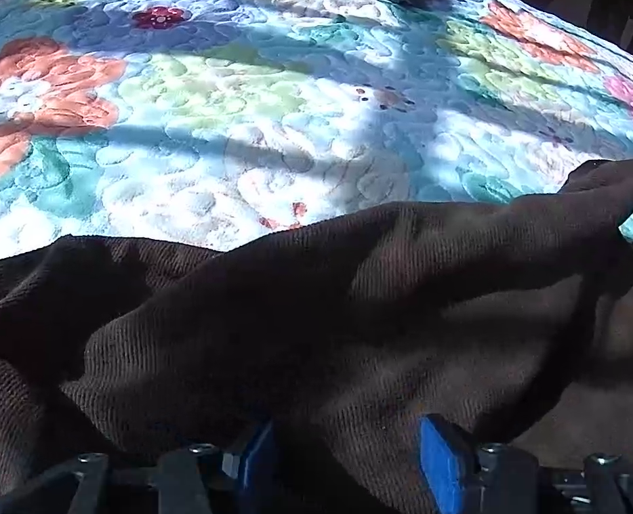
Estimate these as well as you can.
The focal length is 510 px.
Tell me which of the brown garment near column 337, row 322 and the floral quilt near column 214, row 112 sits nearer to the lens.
brown garment

